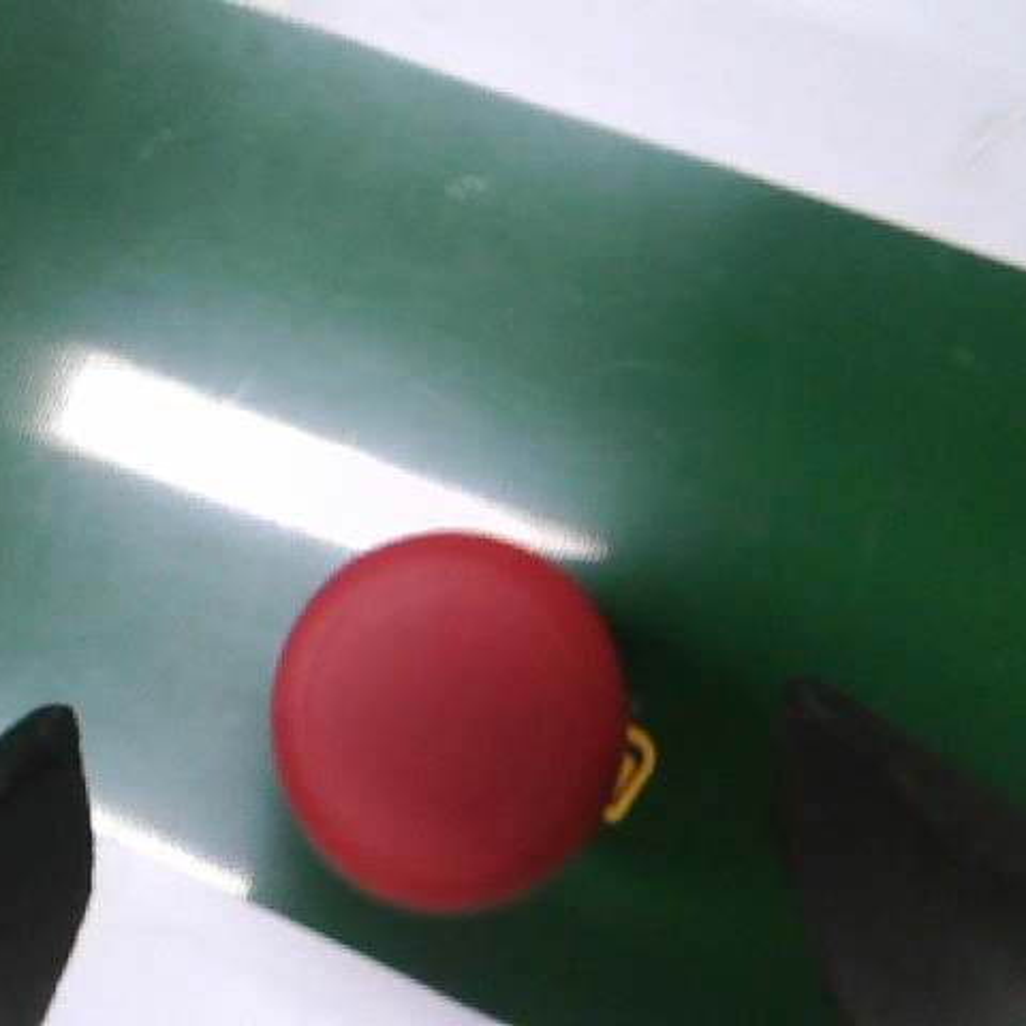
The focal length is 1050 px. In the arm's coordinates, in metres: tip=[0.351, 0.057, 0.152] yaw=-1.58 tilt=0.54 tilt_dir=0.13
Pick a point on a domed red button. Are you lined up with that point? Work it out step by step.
Domed red button: at (449, 704)
Spot straight below the gripper: (447, 777)
Error right in the picture ≈ 0.000 m
Error up in the picture ≈ 0.007 m
Picture right, in the arm's axes = (cos(yaw), sin(yaw)) = (cos(-1.58), sin(-1.58)) = (-0.009, -1.000)
Picture up, in the arm's axes = (-sin(yaw), cos(yaw)) = (1.000, -0.009)
Move = error right * picture right + error up * picture up = 0.000 * (-0.009, -1.000) + 0.007 * (1.000, -0.009) = (0.007, 0.000) m
New position = tip + move = (0.351, 0.057) + (0.007, 0.000) = (0.358, 0.057) m
Distance to move = sqrt(0.007^2 + 0.000^2) = 0.007 m
Lined up (within 0.02 m)? 0.007 < 0.02, so yes
